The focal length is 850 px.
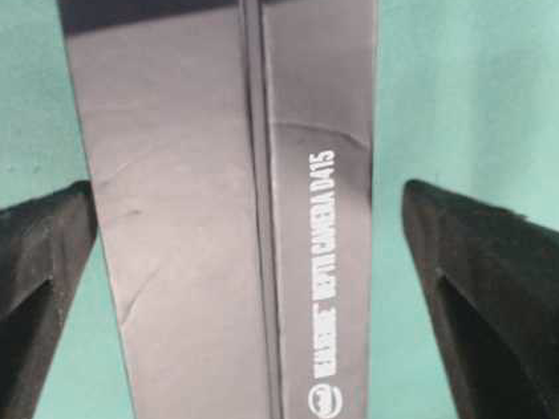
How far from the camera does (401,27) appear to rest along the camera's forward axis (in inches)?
9.73

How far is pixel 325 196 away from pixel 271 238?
0.045 ft

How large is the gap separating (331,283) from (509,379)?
0.051 m

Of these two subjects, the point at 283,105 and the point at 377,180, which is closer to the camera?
the point at 283,105

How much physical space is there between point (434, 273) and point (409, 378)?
0.663ft

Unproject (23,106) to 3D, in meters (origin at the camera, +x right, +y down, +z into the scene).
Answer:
(-0.073, -0.029, 0.236)

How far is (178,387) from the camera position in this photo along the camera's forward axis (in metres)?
0.184

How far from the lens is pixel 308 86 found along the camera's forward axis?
14.8 centimetres

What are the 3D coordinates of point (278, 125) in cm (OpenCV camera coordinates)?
(0.0, -1.5, 15.2)

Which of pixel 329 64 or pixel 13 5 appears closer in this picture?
pixel 329 64

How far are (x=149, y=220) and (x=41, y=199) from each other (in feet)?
0.069

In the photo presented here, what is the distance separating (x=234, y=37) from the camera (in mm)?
140

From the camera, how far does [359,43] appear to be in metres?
0.146

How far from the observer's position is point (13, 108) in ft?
0.773

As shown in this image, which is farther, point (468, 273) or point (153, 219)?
point (153, 219)

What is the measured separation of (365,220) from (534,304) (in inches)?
2.74

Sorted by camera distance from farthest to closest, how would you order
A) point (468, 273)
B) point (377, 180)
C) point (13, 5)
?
point (377, 180) > point (13, 5) > point (468, 273)

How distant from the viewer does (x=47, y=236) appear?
138mm

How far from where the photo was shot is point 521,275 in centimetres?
10.8

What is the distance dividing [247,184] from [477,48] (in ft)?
0.416

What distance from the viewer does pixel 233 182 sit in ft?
0.514

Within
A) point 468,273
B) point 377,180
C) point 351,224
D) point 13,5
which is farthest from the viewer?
point 377,180

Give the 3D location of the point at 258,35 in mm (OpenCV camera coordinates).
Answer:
(-4, -30, 142)
